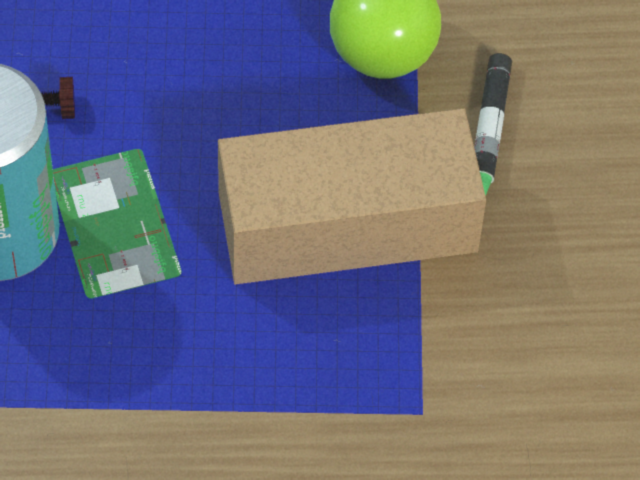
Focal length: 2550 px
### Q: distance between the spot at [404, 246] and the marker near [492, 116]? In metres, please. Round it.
0.1 m

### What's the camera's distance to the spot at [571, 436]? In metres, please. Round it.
1.4 m

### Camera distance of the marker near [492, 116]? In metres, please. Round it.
1.4 m

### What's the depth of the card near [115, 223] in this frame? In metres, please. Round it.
1.4 m

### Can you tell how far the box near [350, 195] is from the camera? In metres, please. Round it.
1.4 m

